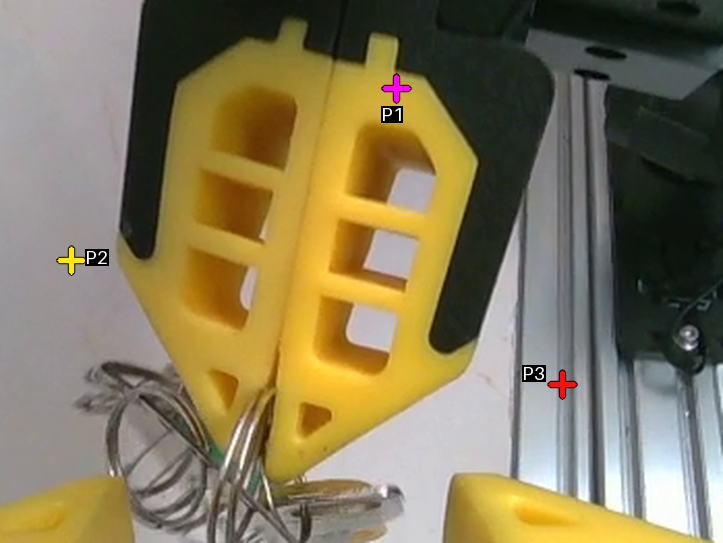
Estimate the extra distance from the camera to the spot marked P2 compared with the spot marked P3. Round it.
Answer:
~3 in
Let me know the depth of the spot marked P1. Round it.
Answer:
~4 in
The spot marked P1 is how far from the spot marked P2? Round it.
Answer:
~20 in
